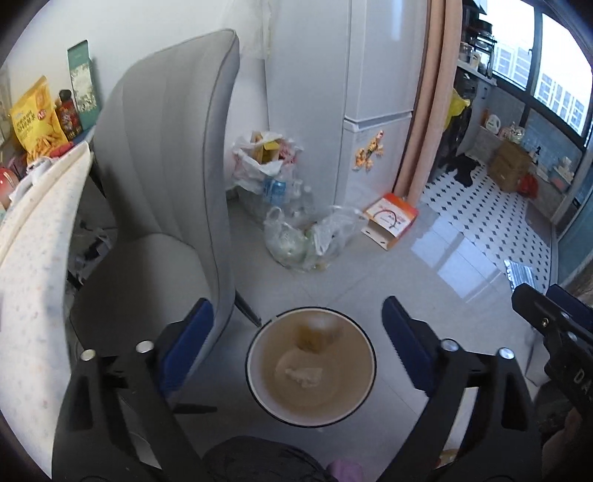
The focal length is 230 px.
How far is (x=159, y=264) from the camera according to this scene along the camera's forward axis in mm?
480

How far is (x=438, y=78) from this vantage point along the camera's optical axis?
25.26 inches

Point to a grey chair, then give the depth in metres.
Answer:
[167, 167], 0.398 metres

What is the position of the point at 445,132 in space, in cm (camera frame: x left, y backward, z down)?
(-89.6, -105.1, -63.1)

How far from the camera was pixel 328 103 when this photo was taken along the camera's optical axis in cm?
69.4

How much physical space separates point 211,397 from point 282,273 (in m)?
0.592

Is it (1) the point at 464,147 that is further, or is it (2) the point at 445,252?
(1) the point at 464,147

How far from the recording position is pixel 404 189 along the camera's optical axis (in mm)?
1143

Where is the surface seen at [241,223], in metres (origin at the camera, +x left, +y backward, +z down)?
(0.287, -1.160, -0.074)

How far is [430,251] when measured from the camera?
1.052 meters

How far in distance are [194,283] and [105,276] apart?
0.941ft

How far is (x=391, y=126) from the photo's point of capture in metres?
0.800

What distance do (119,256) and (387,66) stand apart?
1021mm

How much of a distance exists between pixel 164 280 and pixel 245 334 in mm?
446

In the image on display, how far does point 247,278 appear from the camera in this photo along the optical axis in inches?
37.56

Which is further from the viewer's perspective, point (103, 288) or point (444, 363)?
point (103, 288)

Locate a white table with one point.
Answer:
(33,252)

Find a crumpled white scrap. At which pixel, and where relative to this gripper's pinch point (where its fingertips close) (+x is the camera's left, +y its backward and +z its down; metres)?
(302,375), offset (-0.017, -0.415, 0.342)

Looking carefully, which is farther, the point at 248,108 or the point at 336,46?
the point at 248,108

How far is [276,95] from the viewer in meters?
0.872
